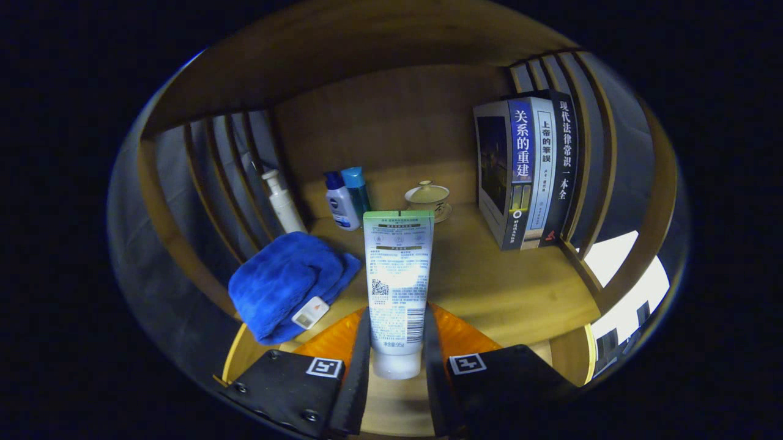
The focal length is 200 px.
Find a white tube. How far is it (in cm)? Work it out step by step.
Location: (398, 230)
Edges: (368, 295), (426, 295)
Size in the image = 426 - 368 = 58 px
Physical size ~ 3.6 cm
Distance from the camera = focal length * physical size / size in the image = 200 * 3.6 / 58 = 12.4 cm
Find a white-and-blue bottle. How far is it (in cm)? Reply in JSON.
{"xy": [338, 196], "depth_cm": 36.2}
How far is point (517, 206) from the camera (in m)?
0.23
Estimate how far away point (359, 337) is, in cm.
9.5
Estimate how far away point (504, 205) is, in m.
0.25
